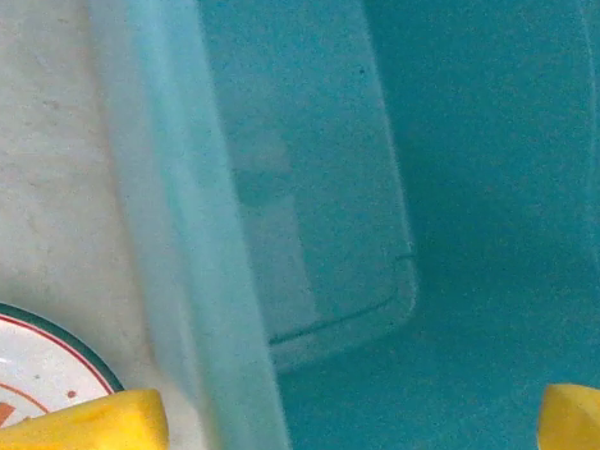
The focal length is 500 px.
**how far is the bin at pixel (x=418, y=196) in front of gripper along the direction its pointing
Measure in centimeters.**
24.5 cm

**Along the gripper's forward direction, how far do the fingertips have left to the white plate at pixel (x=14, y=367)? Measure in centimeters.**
10.4 cm

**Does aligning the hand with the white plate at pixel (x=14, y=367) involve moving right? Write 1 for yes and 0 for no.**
0

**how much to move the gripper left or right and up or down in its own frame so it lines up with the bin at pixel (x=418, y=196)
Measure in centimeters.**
4.8 cm right; 6.1 cm down

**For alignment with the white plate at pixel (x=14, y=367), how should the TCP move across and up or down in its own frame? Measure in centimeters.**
15.0 cm left; 8.4 cm down

